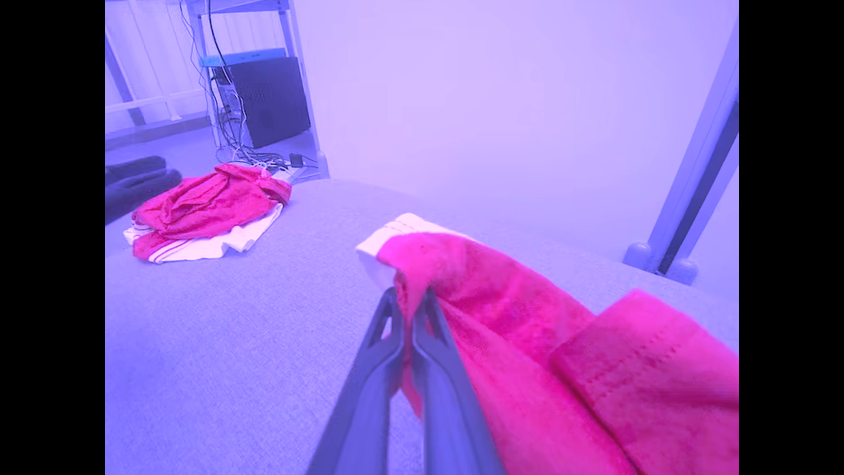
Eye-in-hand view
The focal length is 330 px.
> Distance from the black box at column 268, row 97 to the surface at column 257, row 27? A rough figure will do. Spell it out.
One hundred nine centimetres
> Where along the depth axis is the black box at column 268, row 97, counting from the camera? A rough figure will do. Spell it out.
One hundred eighty-six centimetres
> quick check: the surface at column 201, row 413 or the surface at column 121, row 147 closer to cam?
The surface at column 201, row 413
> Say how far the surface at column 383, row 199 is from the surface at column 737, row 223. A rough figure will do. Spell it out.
Fifty-five centimetres
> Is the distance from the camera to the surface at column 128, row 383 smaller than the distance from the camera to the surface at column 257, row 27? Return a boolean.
True
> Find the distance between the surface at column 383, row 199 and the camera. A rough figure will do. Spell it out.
Fifty-two centimetres
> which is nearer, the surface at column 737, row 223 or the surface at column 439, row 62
The surface at column 737, row 223
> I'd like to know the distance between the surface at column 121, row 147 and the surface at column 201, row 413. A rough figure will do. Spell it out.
Two hundred ninety-one centimetres
